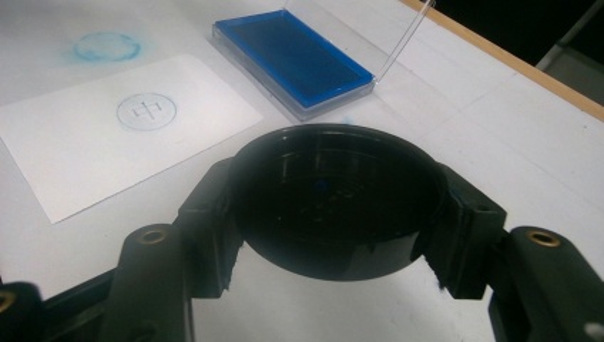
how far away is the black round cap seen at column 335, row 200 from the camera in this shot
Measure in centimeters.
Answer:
The camera is 11.3 centimeters from the black round cap seen at column 335, row 200.
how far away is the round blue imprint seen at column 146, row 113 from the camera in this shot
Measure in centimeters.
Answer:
The camera is 21.9 centimeters from the round blue imprint seen at column 146, row 113.
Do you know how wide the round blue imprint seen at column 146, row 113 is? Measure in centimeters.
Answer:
It measures about 3.9 centimeters.
